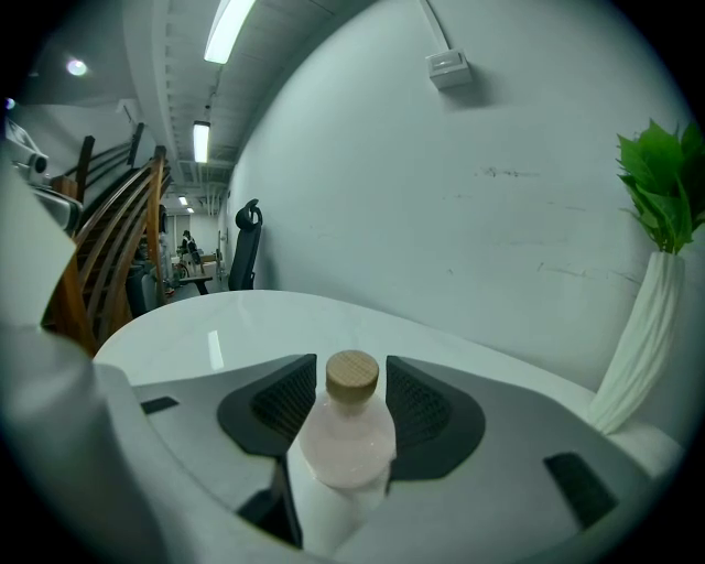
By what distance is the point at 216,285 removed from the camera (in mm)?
3156

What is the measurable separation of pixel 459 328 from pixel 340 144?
622mm

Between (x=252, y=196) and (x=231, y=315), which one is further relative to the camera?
(x=252, y=196)

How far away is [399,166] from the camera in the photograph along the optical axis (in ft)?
1.116

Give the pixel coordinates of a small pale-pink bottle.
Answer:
(349, 433)

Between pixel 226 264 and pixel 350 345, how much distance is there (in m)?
4.499

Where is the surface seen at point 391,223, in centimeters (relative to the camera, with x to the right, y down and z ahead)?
(9.2, -13.3, 37.9)

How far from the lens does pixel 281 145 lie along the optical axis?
31.48 inches

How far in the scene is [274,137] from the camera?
883 millimetres

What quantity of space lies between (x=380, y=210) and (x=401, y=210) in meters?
0.060

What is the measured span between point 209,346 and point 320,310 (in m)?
0.252

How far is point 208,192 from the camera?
3.360m

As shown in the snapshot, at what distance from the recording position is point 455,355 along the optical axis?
24.0 centimetres

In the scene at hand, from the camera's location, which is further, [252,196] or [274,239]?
[252,196]

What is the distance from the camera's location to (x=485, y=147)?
207mm

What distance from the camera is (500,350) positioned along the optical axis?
0.236m

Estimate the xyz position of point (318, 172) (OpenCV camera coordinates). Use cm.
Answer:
(-12.8, -40.1, 55.8)

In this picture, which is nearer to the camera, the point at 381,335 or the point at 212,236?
the point at 381,335
